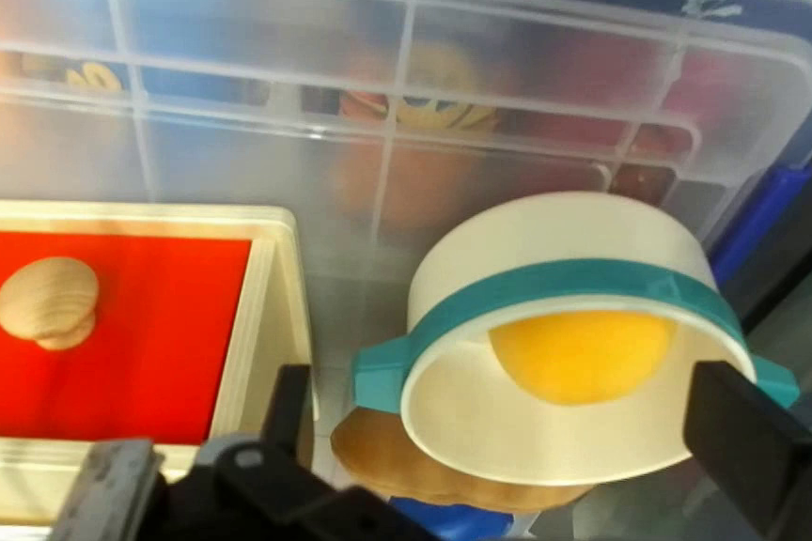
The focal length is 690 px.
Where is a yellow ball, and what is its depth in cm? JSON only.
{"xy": [579, 356], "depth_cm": 24.1}
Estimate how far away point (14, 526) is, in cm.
22.5
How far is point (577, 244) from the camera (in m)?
0.222
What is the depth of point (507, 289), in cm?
21.8
